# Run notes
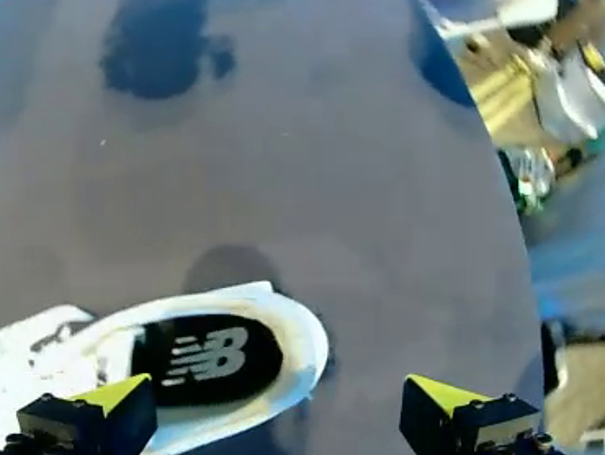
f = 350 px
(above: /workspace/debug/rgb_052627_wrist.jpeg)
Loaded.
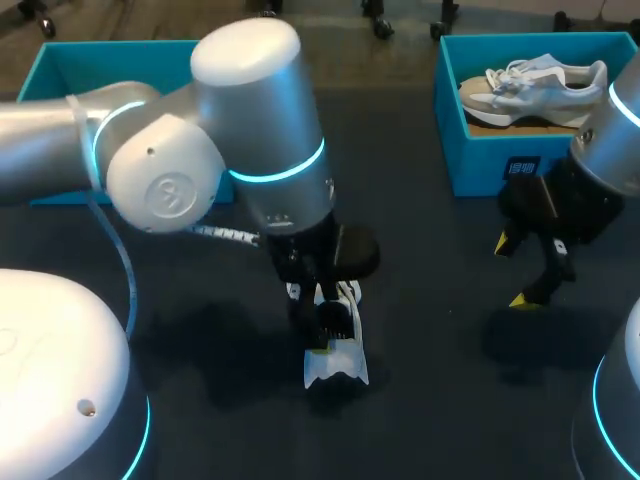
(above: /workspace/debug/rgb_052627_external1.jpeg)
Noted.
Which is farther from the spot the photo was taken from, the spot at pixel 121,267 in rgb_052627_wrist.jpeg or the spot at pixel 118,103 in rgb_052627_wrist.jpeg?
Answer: the spot at pixel 118,103 in rgb_052627_wrist.jpeg
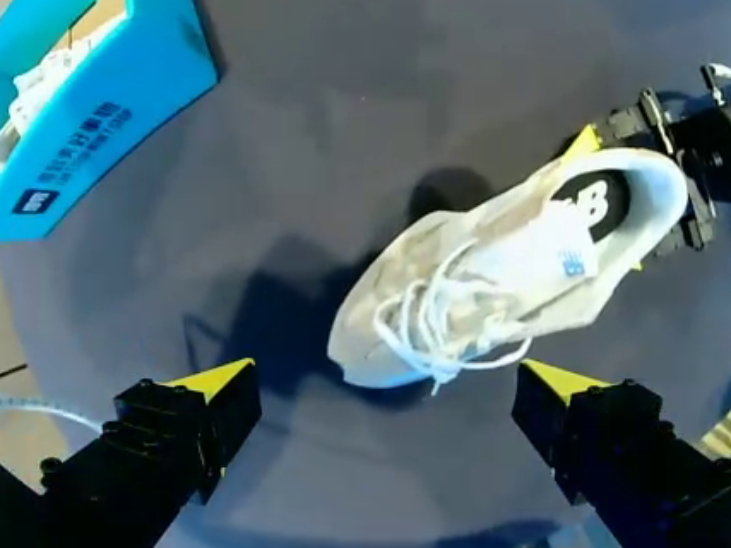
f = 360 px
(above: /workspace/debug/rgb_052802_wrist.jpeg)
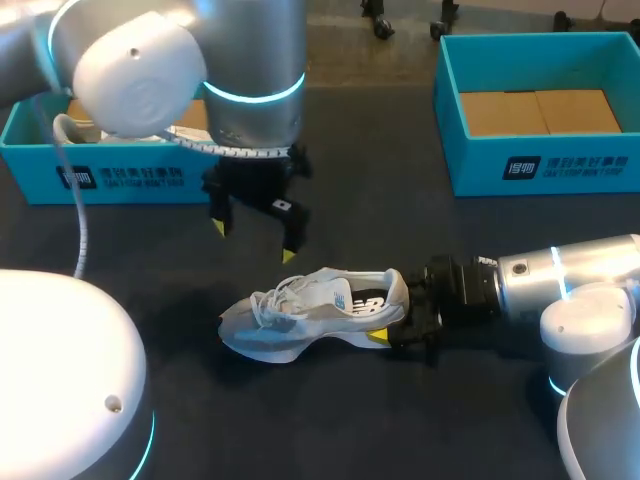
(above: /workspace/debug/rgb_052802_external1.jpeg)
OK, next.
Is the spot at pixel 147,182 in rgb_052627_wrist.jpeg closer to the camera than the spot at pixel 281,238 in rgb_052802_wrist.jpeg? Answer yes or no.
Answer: yes
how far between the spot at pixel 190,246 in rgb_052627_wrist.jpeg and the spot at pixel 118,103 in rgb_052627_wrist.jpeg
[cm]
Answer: 15.7 cm
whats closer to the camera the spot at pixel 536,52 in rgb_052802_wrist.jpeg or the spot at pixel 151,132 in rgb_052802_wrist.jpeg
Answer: the spot at pixel 536,52 in rgb_052802_wrist.jpeg
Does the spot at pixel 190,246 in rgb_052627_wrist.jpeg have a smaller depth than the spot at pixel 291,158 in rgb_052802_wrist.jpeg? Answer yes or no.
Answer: yes
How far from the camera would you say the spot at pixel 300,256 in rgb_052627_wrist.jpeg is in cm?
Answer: 26.6 cm
